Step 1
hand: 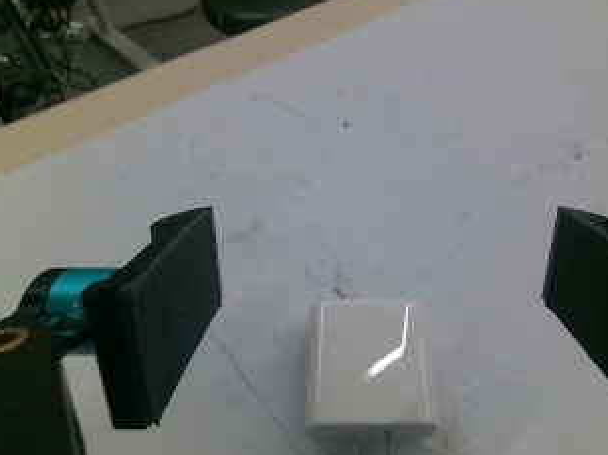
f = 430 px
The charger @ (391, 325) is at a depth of one hundred sixty-five millimetres.
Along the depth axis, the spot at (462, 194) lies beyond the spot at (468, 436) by seventy-eight millimetres.
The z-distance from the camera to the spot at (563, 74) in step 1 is three hundred fourteen millimetres.
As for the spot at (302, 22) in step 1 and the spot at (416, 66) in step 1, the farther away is the spot at (302, 22) in step 1.
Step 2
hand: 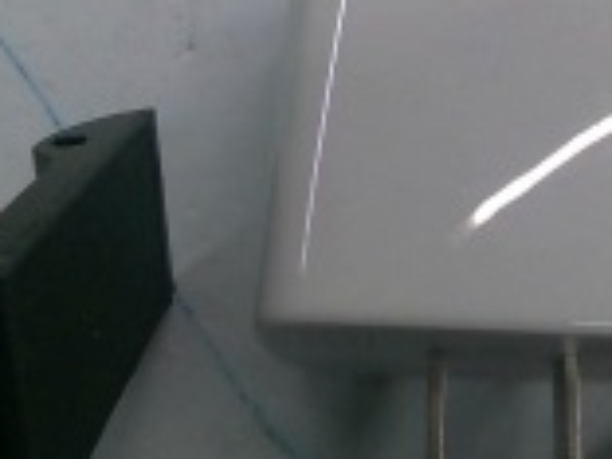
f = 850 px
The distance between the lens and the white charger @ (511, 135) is eighty-one millimetres.
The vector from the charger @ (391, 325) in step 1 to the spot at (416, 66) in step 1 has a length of two hundred thirty-six millimetres.
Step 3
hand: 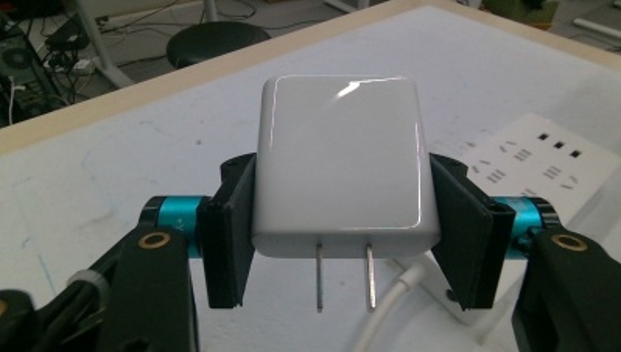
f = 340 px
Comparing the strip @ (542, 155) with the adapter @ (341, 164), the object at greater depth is the strip.
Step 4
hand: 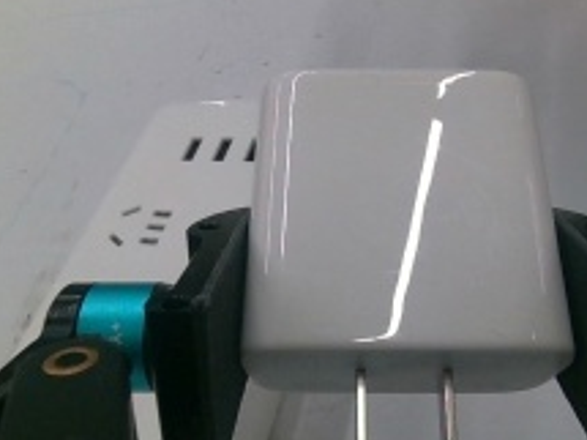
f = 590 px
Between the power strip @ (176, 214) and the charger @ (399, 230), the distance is one hundred forty-seven millimetres.
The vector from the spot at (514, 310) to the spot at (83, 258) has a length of one hundred seventy-nine millimetres.
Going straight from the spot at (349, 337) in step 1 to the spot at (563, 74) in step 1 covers two hundred eighty-seven millimetres.
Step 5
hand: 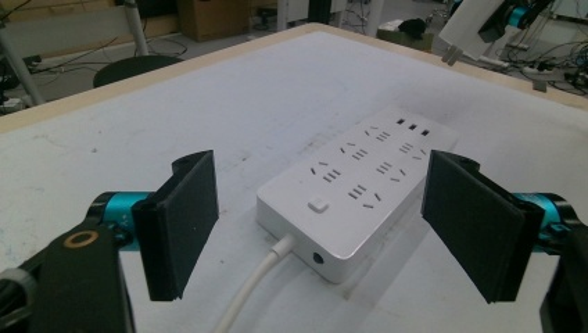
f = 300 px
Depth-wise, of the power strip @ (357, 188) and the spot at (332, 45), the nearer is the power strip @ (357, 188).
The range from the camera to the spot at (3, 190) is two hundred fifty-three millimetres.
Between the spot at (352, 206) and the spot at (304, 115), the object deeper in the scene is the spot at (304, 115).
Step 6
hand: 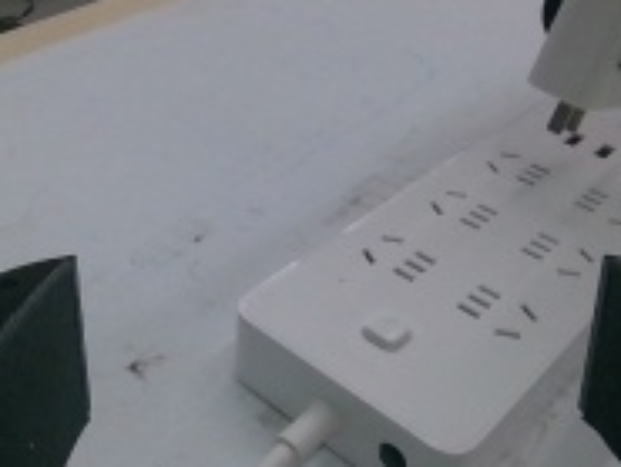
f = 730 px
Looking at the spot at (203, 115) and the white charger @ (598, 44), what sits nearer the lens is the white charger @ (598, 44).
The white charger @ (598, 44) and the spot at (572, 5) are seventeen millimetres apart.
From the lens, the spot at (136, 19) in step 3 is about two thousand two hundred seven millimetres away.
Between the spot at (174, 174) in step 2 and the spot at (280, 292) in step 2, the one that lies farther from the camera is the spot at (174, 174) in step 2.
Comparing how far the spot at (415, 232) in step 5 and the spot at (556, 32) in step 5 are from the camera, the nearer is the spot at (415, 232) in step 5.
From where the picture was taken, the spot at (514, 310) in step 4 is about eighty-five millimetres away.
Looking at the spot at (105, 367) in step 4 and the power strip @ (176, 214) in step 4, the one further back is the power strip @ (176, 214) in step 4.
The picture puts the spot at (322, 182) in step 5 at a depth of two hundred forty-three millimetres.
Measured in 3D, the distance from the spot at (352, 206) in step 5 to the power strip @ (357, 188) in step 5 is twenty-one millimetres.
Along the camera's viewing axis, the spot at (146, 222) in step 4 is two hundred twenty-nine millimetres out.
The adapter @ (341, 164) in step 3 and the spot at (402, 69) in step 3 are three hundred ninety-six millimetres apart.
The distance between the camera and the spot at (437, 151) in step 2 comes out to eighty-two millimetres.
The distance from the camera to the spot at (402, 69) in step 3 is four hundred forty-eight millimetres.
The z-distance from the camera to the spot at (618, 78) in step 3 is four hundred fifty-nine millimetres.
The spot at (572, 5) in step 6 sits two hundred sixty-eight millimetres from the camera.
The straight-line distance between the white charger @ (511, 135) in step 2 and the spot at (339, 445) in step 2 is forty-two millimetres.
